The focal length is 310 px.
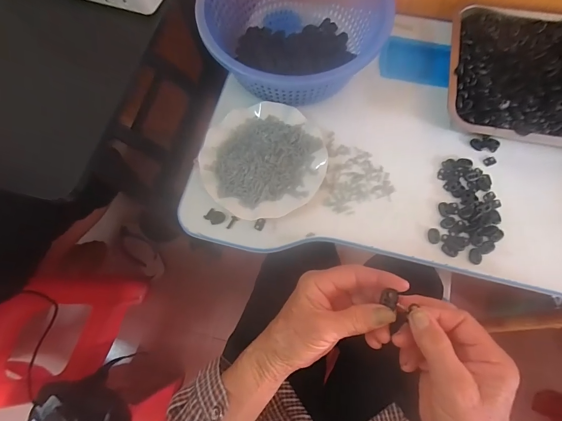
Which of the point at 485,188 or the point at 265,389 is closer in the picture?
the point at 265,389

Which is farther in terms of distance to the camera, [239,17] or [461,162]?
[239,17]

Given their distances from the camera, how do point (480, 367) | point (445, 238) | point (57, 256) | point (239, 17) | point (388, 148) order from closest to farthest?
point (480, 367) < point (445, 238) < point (388, 148) < point (239, 17) < point (57, 256)

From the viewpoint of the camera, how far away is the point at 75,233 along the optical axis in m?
0.664

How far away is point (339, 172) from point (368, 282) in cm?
22.8

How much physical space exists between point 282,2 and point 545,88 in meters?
0.448

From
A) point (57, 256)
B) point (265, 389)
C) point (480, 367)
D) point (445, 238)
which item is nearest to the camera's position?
point (480, 367)

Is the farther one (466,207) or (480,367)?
(466,207)

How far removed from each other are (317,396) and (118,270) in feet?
2.363

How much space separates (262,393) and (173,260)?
0.825 m

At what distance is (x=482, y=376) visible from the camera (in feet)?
0.770

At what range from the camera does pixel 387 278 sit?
0.919 ft

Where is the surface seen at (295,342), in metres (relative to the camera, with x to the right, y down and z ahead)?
(0.013, 0.117, 0.276)

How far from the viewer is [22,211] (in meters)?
0.780

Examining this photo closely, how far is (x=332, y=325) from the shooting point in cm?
26.9

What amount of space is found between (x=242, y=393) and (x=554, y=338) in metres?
1.194

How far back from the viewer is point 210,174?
1.525 ft

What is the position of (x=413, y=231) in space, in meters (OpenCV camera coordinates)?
(0.189, 0.030, 0.445)

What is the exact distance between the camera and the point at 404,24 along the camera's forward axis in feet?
1.842

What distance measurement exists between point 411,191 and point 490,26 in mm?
304

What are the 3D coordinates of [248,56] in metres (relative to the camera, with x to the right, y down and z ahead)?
(-0.055, -0.263, 0.531)

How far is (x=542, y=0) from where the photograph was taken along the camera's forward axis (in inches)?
19.49

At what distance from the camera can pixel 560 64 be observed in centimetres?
47.0
